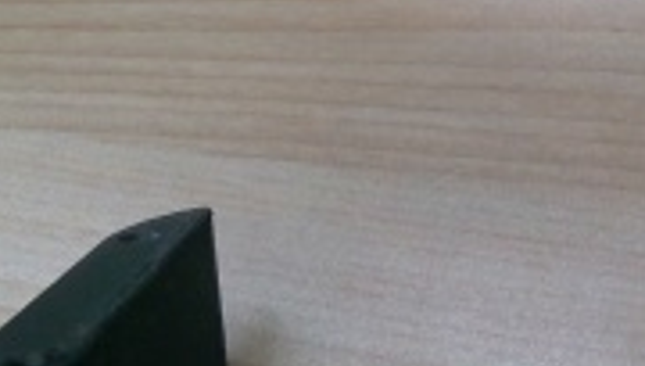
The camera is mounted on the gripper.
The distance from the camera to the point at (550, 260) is 109 millimeters.
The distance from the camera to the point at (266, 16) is 139 millimeters.
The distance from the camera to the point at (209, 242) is 91 millimeters.
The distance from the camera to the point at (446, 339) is 106 millimeters.
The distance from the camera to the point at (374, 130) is 124 millimeters.
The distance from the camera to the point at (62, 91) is 138 millimeters.
